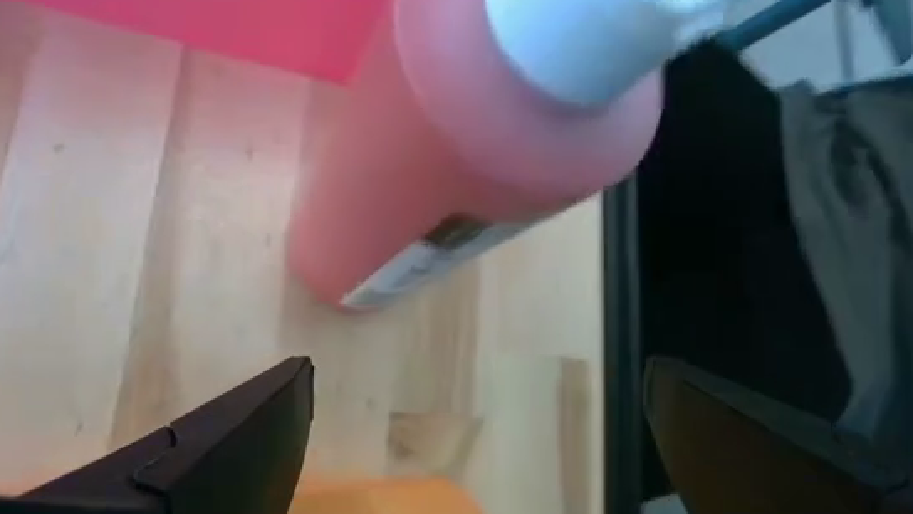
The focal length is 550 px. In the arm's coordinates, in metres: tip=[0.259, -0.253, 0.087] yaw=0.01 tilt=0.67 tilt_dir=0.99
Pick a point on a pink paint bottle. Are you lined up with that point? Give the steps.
Pink paint bottle: at (500, 116)
Going straight down, the gripper lands at: (352, 382)
Error right in the image ≈ -0.015 m, after correcting for the viewing angle (in raw pixels, the point is right of the landing spot)
Error up in the image ≈ 0.036 m
Image right, in the arm's axes = (cos(yaw), sin(yaw)) = (cos(0.01), sin(0.01)) = (1.000, 0.010)
Image up, in the arm's axes = (-sin(yaw), cos(yaw)) = (-0.010, 1.000)
Move = error right * image right + error up * image up = -0.015 * (1.000, 0.010) + 0.036 * (-0.010, 1.000) = (-0.015, 0.036) m
New position = tip + move = (0.259, -0.253) + (-0.015, 0.036) = (0.244, -0.217) m
Distance to move = sqrt((-0.015)^2 + 0.036^2) = 0.039 m
Lined up (within 0.02 m)? 0.039 >= 0.02, so no
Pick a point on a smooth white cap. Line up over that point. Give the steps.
Smooth white cap: at (586, 27)
Going straight down, the gripper lands at: (352, 382)
Error right in the image ≈ -0.013 m, after correcting for the viewing angle (in raw pixels, the point is right of the landing spot)
Error up in the image ≈ 0.040 m
Image right, in the arm's axes = (cos(yaw), sin(yaw)) = (cos(0.01), sin(0.01)) = (1.000, 0.010)
Image up, in the arm's axes = (-sin(yaw), cos(yaw)) = (-0.010, 1.000)
Move = error right * image right + error up * image up = -0.013 * (1.000, 0.010) + 0.040 * (-0.010, 1.000) = (-0.013, 0.040) m
New position = tip + move = (0.259, -0.253) + (-0.013, 0.040) = (0.246, -0.213) m
Distance to move = sqrt((-0.013)^2 + 0.040^2) = 0.042 m
Lined up already (within 0.02 m)? 0.042 >= 0.02, so no
